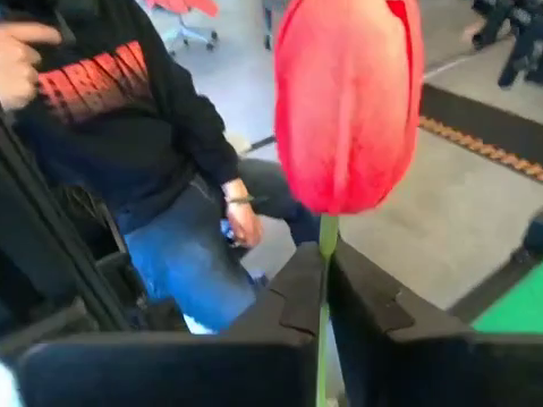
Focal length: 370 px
Which is the more faraway one, the spot at [528, 307] or the spot at [332, 245]? Reply in plain English. -> Between the spot at [332, 245] and the spot at [528, 307], the one that lies farther from the camera is the spot at [528, 307].
Which is the more faraway one, the spot at [482, 174] or the spot at [399, 297]? Reply in plain English. -> Between the spot at [399, 297] and the spot at [482, 174], the one that lies farther from the camera is the spot at [482, 174].
Which is the more faraway one, the spot at [532, 123] or the spot at [382, 318]? Reply in plain English. -> Between the spot at [382, 318] and the spot at [532, 123], the one that lies farther from the camera is the spot at [532, 123].
Does the gap between the lens and the spot at [255, 57] exceed 200 centimetres? Return a boolean. -> true
Measure the spot at [532, 123] to the spot at [382, 318], straight line. Measure in cm. A rough figure will do. Reply in plain English. -> Between the spot at [532, 123] and the spot at [382, 318], the distance is 262 centimetres.
The spot at [528, 307] and the spot at [332, 245]: distance (cm)? A rough figure will do. Reply in plain English. -> The real-world distance between the spot at [528, 307] and the spot at [332, 245] is approximately 39 centimetres.
how far away is the spot at [399, 297] from the spot at [482, 174]
Measure in cm. A rough figure will do. Reply in plain English. -> From the spot at [482, 174] to the spot at [399, 297] it is 206 centimetres.
